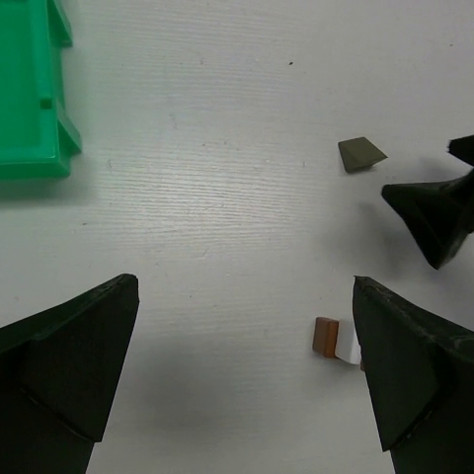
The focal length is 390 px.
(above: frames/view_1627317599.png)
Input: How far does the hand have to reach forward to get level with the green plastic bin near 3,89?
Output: 0.20 meters
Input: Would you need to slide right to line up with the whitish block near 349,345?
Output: yes
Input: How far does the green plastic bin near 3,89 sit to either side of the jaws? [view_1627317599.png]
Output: 0.20 meters left
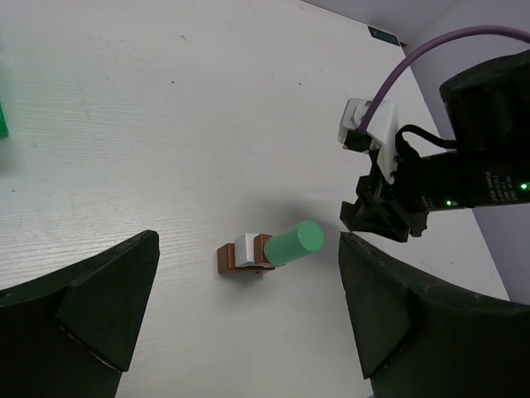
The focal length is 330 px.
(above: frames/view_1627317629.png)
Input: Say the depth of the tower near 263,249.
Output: 0.32 meters
